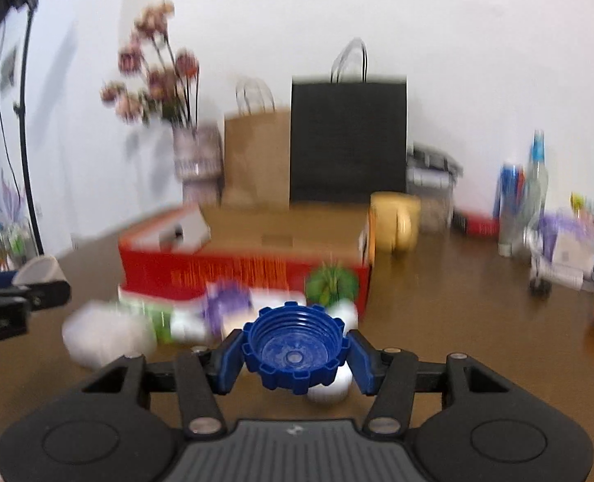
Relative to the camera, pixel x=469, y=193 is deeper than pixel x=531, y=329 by 391 mm.
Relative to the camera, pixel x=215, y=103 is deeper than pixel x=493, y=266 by 346 mm.
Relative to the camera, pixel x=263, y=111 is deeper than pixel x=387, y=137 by 127 mm.
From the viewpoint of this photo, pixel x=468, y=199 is 678 mm away.
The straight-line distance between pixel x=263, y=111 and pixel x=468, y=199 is 558 mm.
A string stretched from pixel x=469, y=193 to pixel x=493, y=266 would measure 285 mm.
